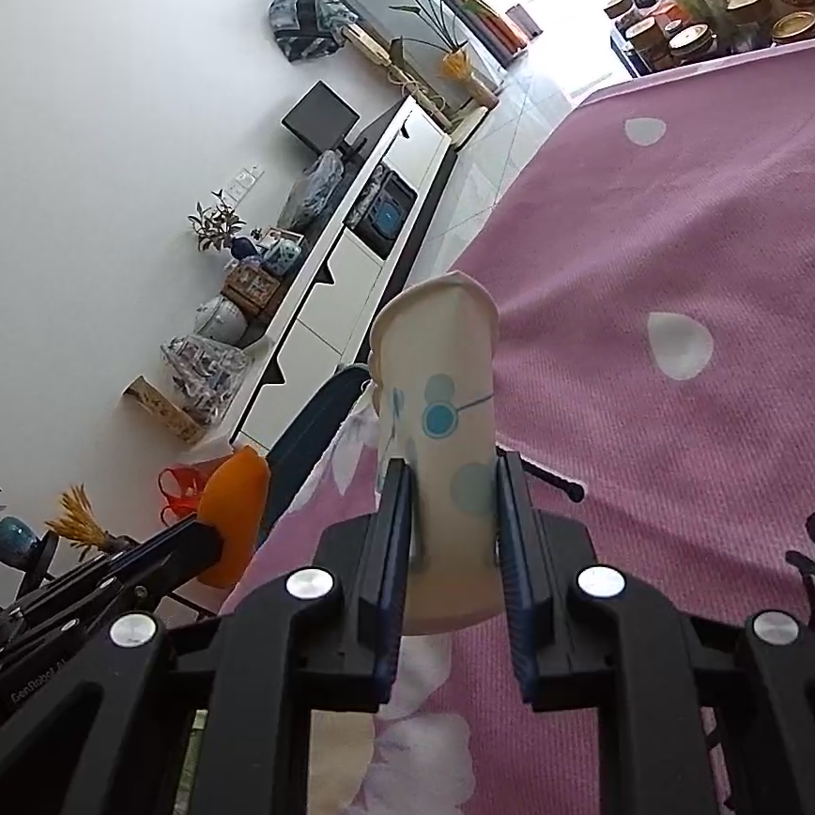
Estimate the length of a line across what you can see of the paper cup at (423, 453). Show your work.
Real span ~ 2.6 cm
Edges: (378, 455), (495, 452)
Span in the image = sqrt((495 - 378)**2 + (455 - 452)**2) = 117 px
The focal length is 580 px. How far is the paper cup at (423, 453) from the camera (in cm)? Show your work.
Distance = focal length * real span / span in the image = 580 * 2.6 / 117 = 12.9 cm
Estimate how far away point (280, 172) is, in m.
2.402
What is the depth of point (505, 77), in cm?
314.8
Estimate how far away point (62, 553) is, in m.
1.294
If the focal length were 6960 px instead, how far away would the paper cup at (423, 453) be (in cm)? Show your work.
Distance = focal length * real span / span in the image = 6960 * 2.6 / 117 = 154.7 cm
